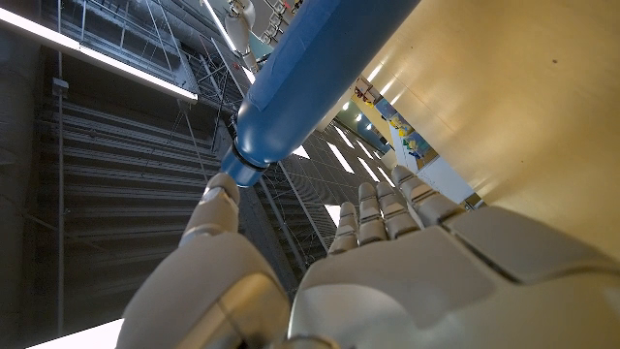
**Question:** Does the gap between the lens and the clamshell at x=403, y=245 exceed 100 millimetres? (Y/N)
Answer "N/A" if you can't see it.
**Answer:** N/A

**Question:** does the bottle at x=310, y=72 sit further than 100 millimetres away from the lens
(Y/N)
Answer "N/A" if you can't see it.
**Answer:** Y

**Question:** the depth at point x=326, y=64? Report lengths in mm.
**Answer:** Looks like 164 millimetres.

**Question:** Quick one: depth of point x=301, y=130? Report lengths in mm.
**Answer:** It's roughly 199 millimetres from the lens.

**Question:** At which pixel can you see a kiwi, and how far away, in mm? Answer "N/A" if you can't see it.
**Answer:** N/A

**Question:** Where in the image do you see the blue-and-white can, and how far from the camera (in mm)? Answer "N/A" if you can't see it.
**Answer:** N/A

